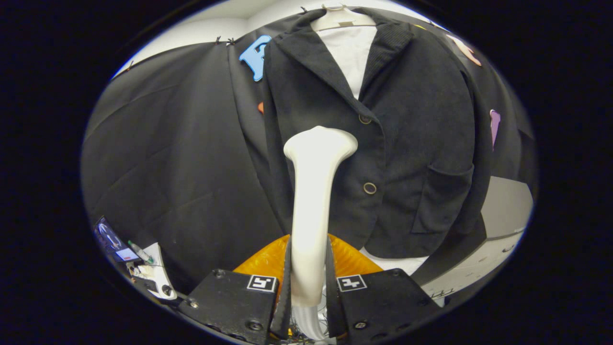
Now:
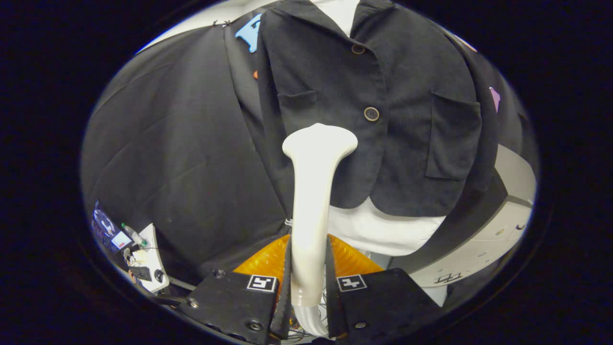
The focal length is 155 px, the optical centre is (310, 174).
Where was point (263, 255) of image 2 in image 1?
on the gripper
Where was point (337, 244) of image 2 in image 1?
on the gripper
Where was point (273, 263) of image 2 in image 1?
on the gripper
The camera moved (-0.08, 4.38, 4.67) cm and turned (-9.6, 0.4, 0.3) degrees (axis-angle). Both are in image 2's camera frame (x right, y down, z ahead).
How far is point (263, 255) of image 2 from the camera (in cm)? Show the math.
Same point in image 1: it moves with the camera, so can't triangulate
Estimated depth ≈ 9.9 cm
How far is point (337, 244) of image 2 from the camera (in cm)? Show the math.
Same point in image 1: it moves with the camera, so can't triangulate
Estimated depth ≈ 11.7 cm
